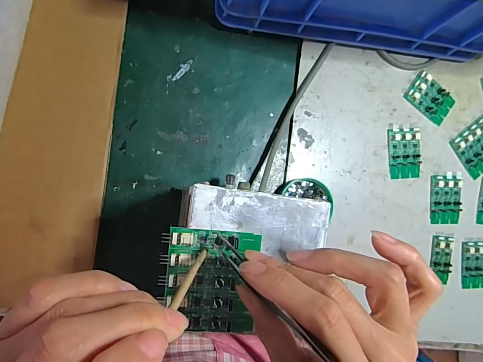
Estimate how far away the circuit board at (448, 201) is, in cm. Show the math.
Endpoints: (446, 173), (445, 224)
Actual size ≈ 6.6 cm
Size in pixels = √((446 - 445)² + (224 - 173)²) = 51 px
Focal length ≈ 320 px
Distance = focal length · actual size / size in pixels = 320 · 6.6 / 51 = 41.4 cm
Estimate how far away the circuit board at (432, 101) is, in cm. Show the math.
Endpoints: (411, 81), (448, 113)
Actual size ≈ 6.2 cm
Size in pixels = √((448 - 411)² + (113 - 81)²) = 49 px
Distance = focal length · actual size / size in pixels = 320 · 6.2 / 49 = 40.5 cm
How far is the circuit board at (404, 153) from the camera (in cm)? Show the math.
Endpoints: (403, 127), (406, 179)
Actual size ≈ 6.5 cm
Size in pixels = √((406 - 403)² + (179 - 127)²) = 52 px
Distance = focal length · actual size / size in pixels = 320 · 6.5 / 52 = 40.0 cm
